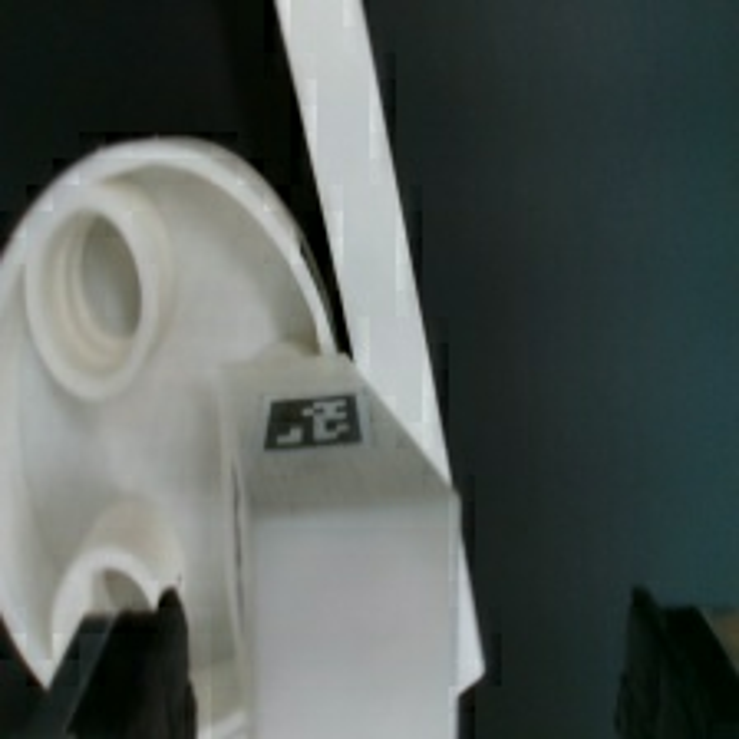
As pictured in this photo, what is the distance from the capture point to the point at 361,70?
138 millimetres

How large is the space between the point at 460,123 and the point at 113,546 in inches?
4.98

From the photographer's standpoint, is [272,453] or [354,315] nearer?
[272,453]

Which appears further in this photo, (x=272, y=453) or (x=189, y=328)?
(x=189, y=328)

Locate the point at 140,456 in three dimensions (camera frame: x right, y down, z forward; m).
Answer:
(-0.074, 0.016, 0.164)

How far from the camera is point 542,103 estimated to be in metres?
0.173

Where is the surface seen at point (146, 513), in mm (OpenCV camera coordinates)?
(-71, 26, 162)

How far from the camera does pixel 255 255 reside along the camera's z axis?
0.517 feet

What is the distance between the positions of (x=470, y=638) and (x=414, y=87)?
0.328 feet

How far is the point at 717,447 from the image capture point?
7.73 inches

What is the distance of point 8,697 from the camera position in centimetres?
17.9

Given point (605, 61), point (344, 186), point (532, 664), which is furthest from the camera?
point (532, 664)

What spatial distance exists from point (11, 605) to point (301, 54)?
11.6cm

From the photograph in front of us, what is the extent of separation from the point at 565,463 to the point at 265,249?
0.115 meters

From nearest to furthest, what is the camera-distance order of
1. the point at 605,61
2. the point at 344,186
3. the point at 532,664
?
the point at 344,186 < the point at 605,61 < the point at 532,664

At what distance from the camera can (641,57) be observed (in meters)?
0.174

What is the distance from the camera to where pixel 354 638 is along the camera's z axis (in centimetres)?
8.9

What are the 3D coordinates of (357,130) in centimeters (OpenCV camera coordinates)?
(-0.5, -3.5, 14.0)

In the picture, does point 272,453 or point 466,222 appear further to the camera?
point 466,222

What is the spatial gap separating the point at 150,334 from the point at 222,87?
0.049 metres

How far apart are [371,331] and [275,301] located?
3.2 centimetres

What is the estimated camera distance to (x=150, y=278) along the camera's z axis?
0.142 metres

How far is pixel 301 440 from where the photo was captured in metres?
0.107
